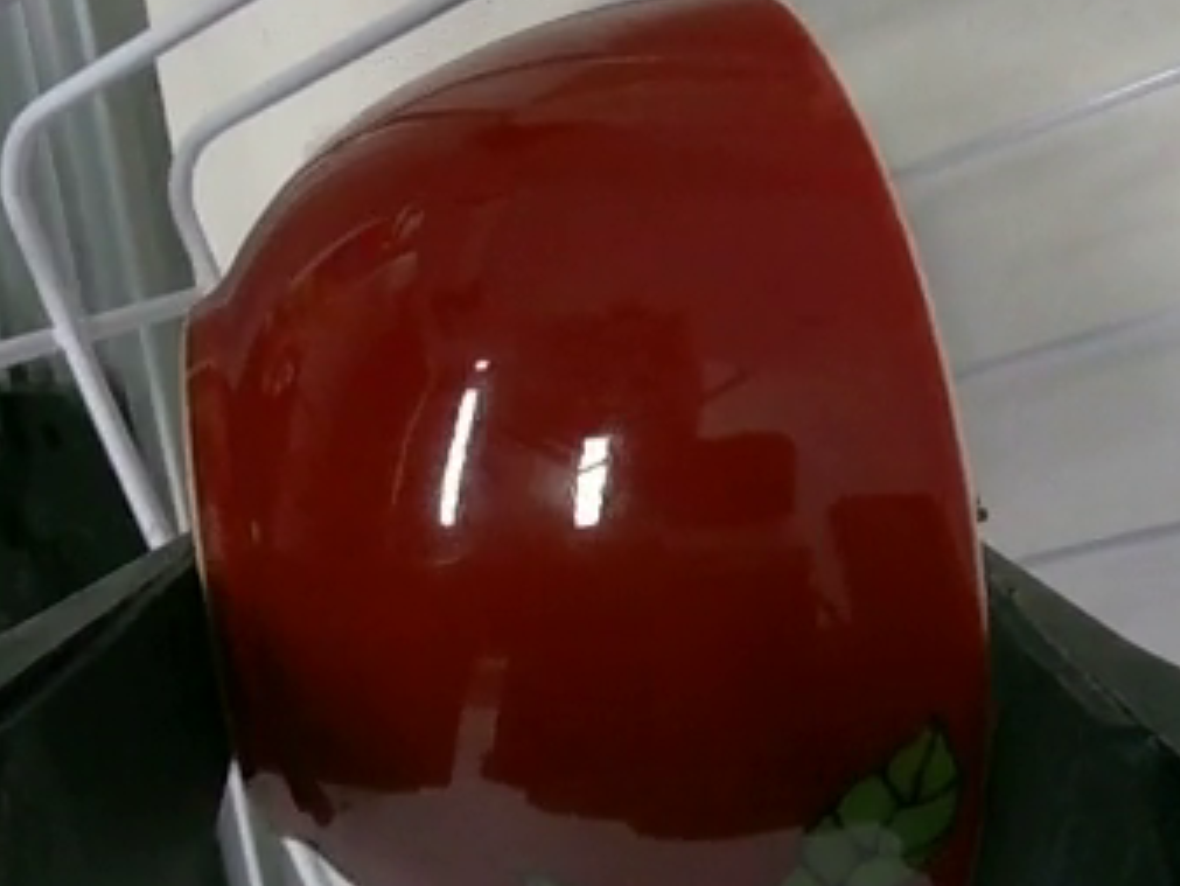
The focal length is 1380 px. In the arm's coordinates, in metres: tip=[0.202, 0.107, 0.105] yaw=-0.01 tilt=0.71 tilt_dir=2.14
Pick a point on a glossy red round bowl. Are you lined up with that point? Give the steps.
Glossy red round bowl: pixel (565, 499)
Going straight down, the gripper lands at: (577, 556)
Gap right in the image ≈ 0.018 m
Gap up in the image ≈ 0.023 m
Image right, in the arm's axes = (cos(yaw), sin(yaw)) = (cos(-0.01), sin(-0.01)) = (1.000, -0.010)
Image up, in the arm's axes = (-sin(yaw), cos(yaw)) = (0.010, 1.000)
Move = gap right × image right + gap up × image up = 0.018 × (1.000, -0.010) + 0.023 × (0.010, 1.000) = (0.018, 0.023) m
Goal = tip + move = (0.202, 0.107) + (0.018, 0.023) = (0.220, 0.130) m
Length of the move = √(0.018² + 0.023²) = 0.029 m
Lined up (within 0.02 m)? 0.029 ≥ 0.02, so no
